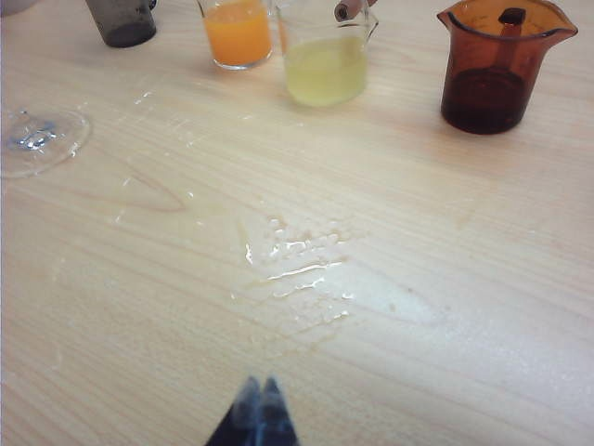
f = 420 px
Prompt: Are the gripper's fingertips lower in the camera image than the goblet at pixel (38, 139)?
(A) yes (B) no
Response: (A) yes

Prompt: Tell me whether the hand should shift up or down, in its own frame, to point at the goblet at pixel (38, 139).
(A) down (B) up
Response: (A) down

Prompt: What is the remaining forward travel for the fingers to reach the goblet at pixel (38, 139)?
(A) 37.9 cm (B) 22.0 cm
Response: (B) 22.0 cm

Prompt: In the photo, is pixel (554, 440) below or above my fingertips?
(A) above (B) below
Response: (B) below

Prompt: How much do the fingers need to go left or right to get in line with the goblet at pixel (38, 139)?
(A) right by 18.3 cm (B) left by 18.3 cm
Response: (B) left by 18.3 cm

